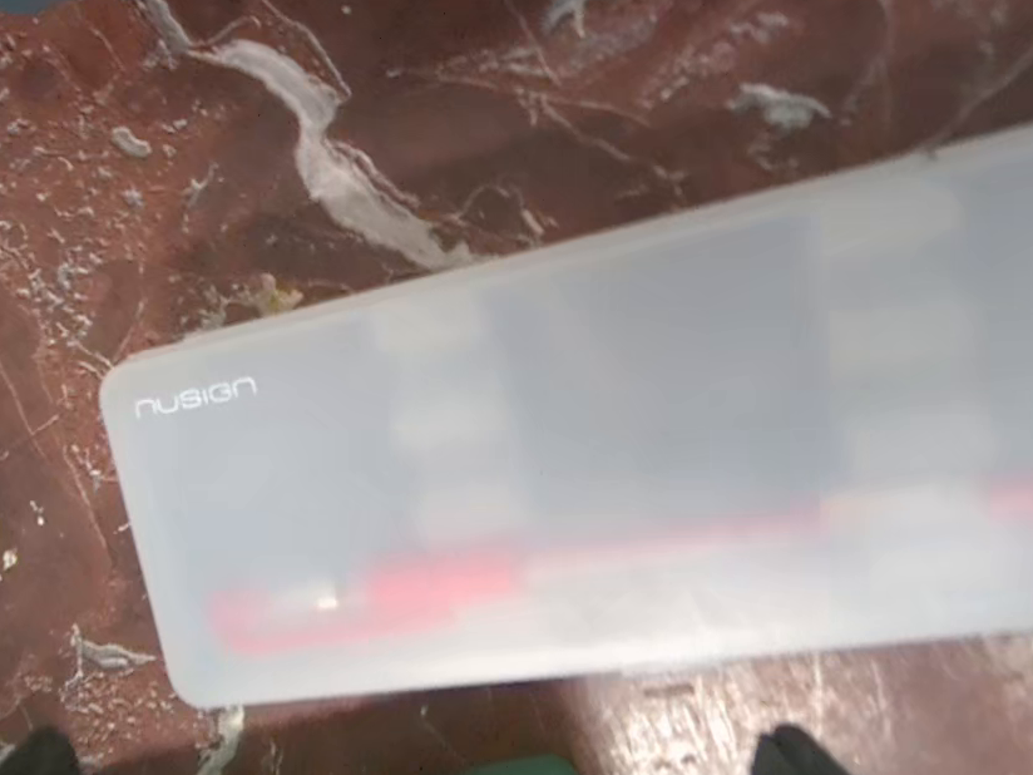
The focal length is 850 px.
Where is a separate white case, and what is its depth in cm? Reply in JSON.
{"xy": [975, 385], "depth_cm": 13.3}
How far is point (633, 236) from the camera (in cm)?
14.4
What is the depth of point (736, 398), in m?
0.143
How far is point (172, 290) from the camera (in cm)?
19.2
